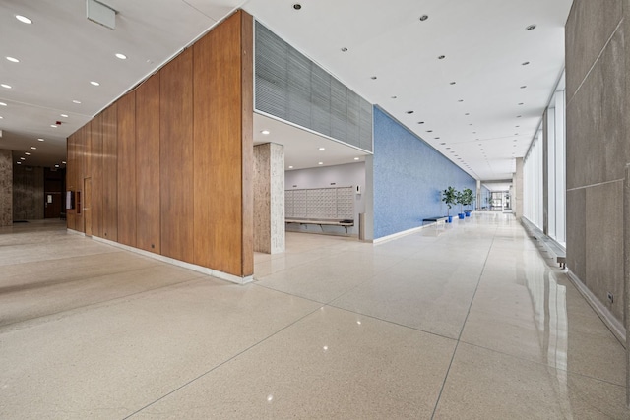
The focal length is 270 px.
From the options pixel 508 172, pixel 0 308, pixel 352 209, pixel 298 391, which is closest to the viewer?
pixel 298 391

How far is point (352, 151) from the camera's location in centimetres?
852

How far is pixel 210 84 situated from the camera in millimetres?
4852

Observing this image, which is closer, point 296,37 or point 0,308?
point 0,308

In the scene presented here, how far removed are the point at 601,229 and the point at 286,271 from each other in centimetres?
448

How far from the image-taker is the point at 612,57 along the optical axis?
2.83 metres

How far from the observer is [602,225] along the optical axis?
314cm

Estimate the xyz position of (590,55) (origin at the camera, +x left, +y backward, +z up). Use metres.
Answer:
(-3.53, -3.51, 1.98)

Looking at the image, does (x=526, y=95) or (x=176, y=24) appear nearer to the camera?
(x=176, y=24)

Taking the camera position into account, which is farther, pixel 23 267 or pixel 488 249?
pixel 488 249

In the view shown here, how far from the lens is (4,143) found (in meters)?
13.0

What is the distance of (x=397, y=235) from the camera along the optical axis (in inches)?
413

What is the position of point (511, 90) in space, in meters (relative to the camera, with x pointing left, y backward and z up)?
(-5.45, -7.58, 3.33)

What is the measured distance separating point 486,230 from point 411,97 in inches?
309

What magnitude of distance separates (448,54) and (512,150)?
42.6 feet

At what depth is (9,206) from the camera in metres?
14.5

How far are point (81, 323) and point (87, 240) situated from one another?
826 cm

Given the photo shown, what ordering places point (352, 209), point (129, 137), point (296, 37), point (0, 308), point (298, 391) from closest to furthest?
point (298, 391) → point (0, 308) → point (296, 37) → point (129, 137) → point (352, 209)

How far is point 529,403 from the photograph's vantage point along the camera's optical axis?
175 centimetres

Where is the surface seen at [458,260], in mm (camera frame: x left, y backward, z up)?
(-3206, -6113, -1124)

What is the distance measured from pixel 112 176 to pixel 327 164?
7414 millimetres

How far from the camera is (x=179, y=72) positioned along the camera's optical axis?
18.2ft

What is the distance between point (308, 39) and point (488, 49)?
3728 mm
